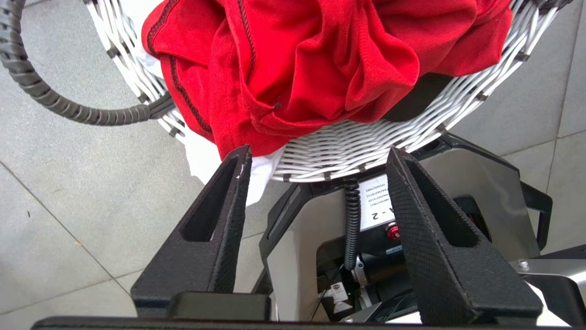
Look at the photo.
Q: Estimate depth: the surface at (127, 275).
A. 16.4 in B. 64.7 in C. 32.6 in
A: C
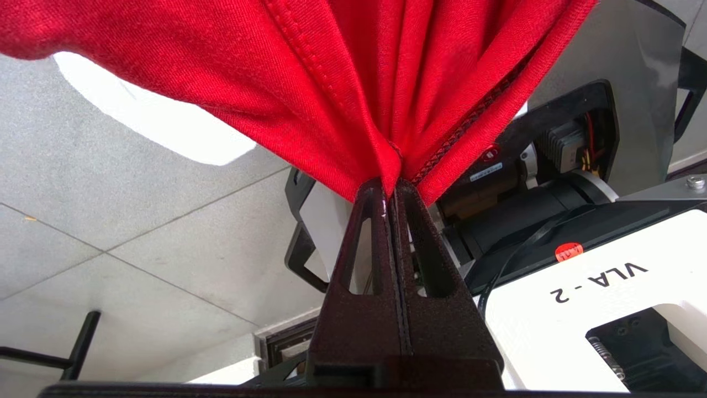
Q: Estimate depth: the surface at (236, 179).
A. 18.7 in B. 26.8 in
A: B
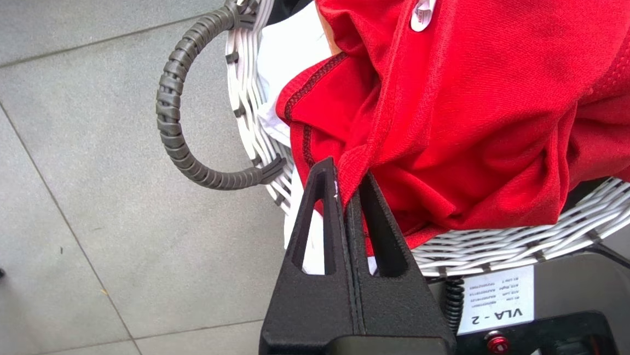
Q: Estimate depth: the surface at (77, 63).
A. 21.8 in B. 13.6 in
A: A
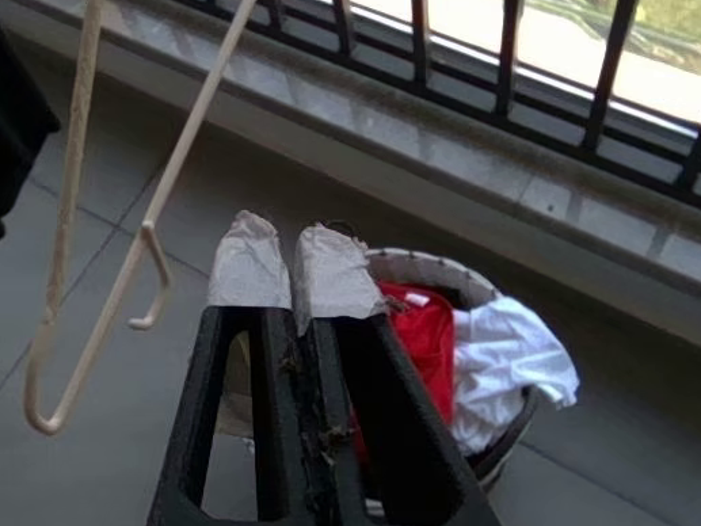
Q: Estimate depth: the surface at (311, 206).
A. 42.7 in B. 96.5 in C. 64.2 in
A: C
